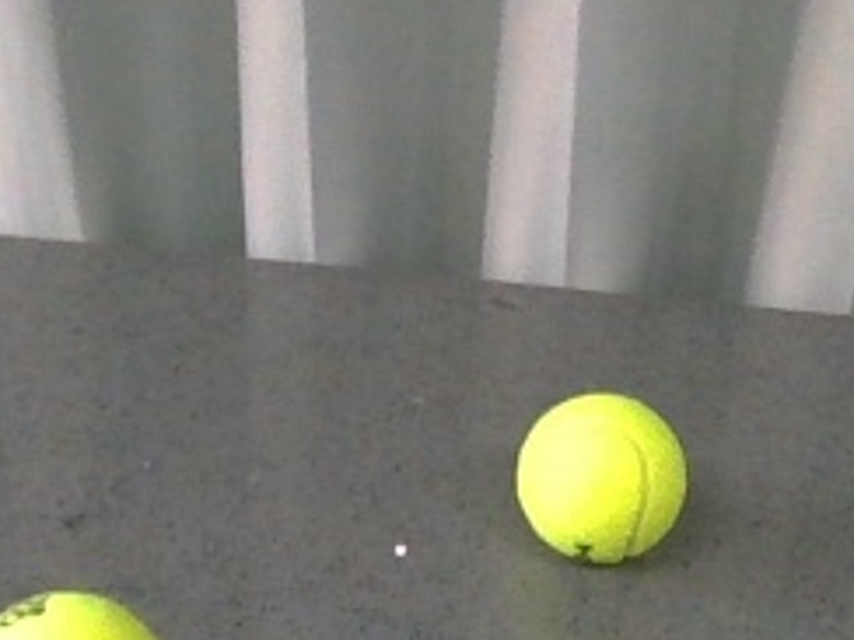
### Width of the ball seen at (600, 463) please. Use centimeters. Roughly is fine. Use a full sentence.
A grasp on the ball seen at (600, 463) requires a jaw opening of about 6 centimeters.

### please estimate depth for the ball seen at (600, 463)
Use centimeters. Roughly is fine. Use a full sentence.
Relative to the camera, the ball seen at (600, 463) sits at a depth of 53 centimeters.

